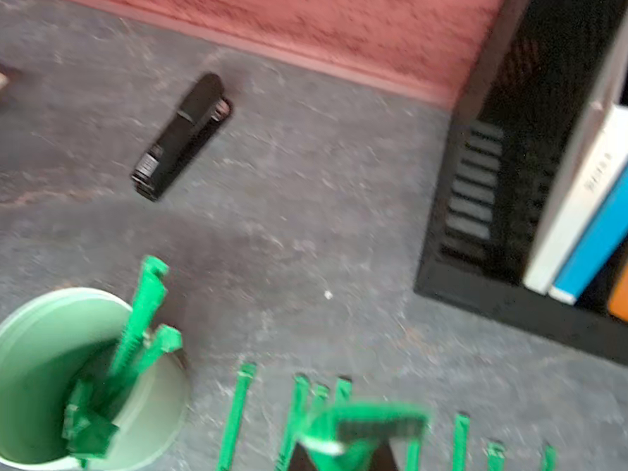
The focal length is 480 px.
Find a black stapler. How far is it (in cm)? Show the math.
Position in the image: (204, 108)
Edge pixels: (137, 188), (223, 86)
Size in pixels = √((223 - 137)² + (188 - 86)²) = 133 px
Physical size ≈ 14.5 cm
Distance from the camera = focal length × physical size / size in pixels = 480 × 14.5 / 133 = 52.3 cm
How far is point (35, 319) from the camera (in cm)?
32.5
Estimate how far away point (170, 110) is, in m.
0.60
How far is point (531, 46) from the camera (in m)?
0.53
